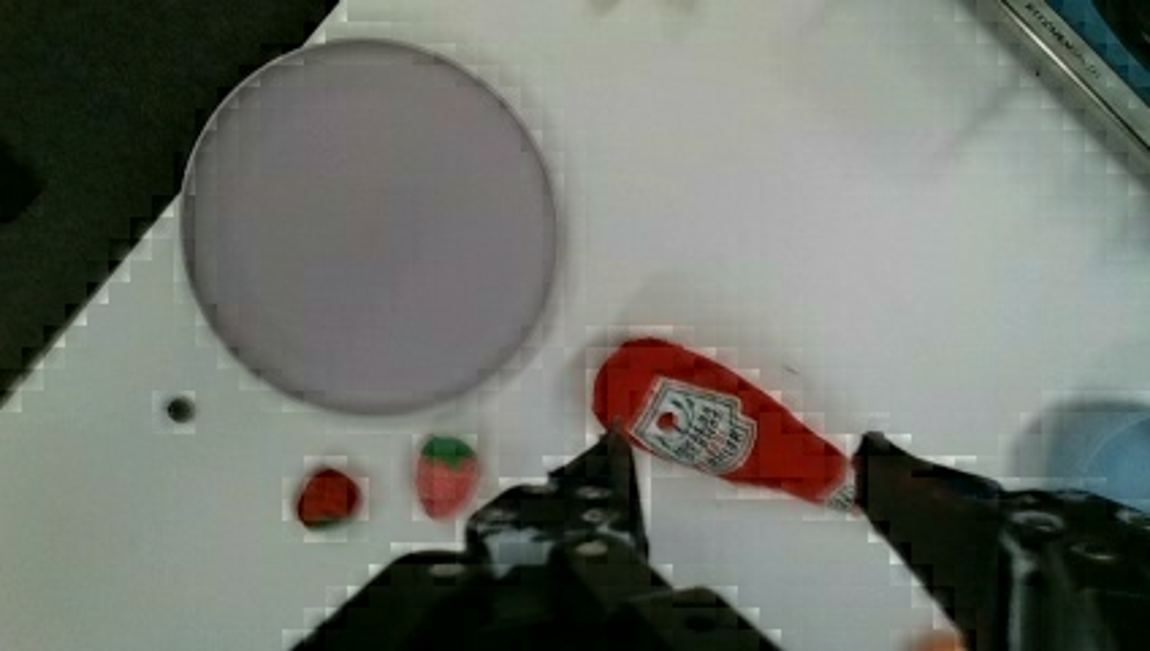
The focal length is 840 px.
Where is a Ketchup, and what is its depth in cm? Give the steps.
Location: (720, 435)
Edges: (708, 473), (753, 383)
Apparent size = √((753 - 708)² + (473 - 383)²) = 101 px
Real size ≈ 6.8 cm
Distance = focal length × real size / apparent size = 840 × 6.8 / 101 = 56.6 cm
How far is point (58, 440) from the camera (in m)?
0.57
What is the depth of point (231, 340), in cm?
56.4
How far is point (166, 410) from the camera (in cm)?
57.8
